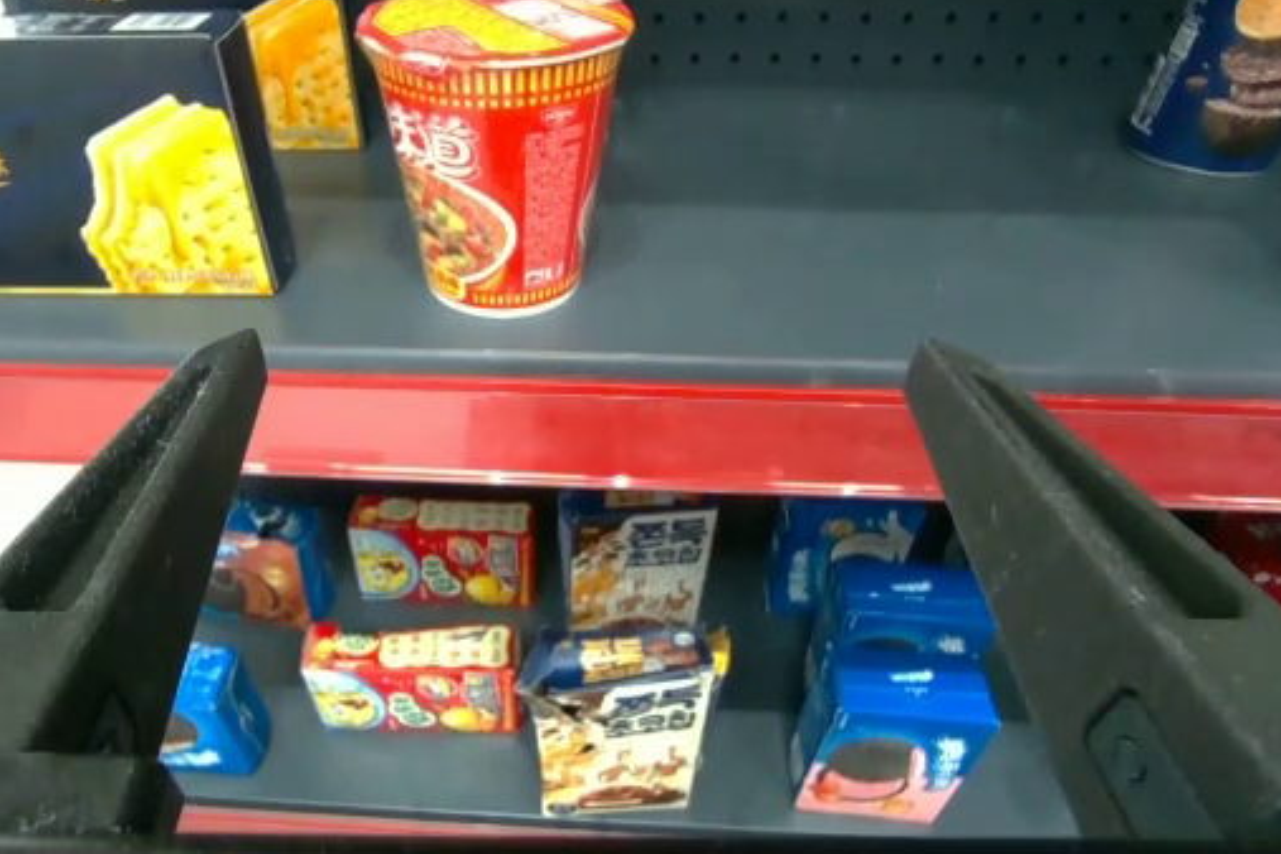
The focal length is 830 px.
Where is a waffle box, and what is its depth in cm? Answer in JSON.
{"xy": [51, 137], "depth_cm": 29.7}
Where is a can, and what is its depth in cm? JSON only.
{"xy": [496, 54], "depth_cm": 25.3}
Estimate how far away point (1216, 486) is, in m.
0.295
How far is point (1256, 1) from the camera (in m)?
0.363
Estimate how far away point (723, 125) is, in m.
0.453
